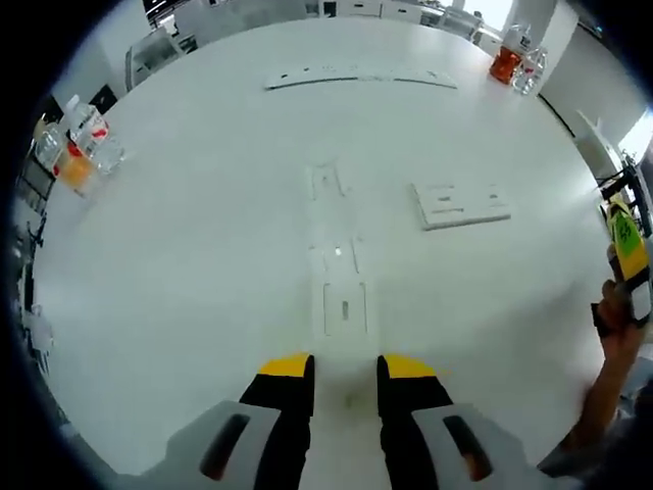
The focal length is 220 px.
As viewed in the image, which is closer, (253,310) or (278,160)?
(253,310)

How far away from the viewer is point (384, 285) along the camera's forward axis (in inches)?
5.53

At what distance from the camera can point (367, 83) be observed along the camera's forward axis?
0.715ft

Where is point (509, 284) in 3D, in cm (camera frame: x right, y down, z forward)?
(14.2, 2.7, 14.2)

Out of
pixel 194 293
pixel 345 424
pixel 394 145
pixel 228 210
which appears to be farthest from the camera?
pixel 394 145

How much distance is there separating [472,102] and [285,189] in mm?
310

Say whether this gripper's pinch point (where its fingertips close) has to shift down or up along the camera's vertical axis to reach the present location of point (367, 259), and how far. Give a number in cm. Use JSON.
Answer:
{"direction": "up", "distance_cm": 4.6}

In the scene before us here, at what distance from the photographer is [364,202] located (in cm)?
15.9

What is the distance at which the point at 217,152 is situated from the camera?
174 millimetres

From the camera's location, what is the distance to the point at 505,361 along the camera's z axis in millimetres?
122

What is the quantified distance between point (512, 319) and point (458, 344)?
0.061 metres

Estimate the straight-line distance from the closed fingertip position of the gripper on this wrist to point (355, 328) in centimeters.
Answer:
1.3

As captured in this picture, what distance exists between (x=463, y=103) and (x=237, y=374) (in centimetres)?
40.0

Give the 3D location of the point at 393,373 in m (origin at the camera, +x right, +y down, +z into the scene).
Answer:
(0.022, 0.052, 0.081)

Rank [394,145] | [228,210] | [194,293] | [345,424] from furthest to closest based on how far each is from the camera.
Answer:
[394,145] > [228,210] > [194,293] > [345,424]

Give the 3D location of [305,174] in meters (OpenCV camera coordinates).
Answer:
(-0.030, -0.064, 0.166)

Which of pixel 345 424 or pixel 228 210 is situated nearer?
pixel 345 424

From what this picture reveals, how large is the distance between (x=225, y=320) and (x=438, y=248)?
16.1cm

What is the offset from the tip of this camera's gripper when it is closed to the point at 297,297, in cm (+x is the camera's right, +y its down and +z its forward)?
(-2.7, -2.1, 1.2)

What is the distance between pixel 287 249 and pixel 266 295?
0.034 meters

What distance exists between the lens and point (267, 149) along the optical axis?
0.174 metres

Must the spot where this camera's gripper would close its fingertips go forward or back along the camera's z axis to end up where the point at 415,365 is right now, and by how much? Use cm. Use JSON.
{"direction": "back", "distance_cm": 3.9}

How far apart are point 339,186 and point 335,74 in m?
0.202

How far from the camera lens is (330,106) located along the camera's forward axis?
19.6 cm

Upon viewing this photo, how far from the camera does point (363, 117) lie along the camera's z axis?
19.1 centimetres

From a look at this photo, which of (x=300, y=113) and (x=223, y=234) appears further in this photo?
(x=300, y=113)

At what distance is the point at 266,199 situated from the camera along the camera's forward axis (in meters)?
0.158
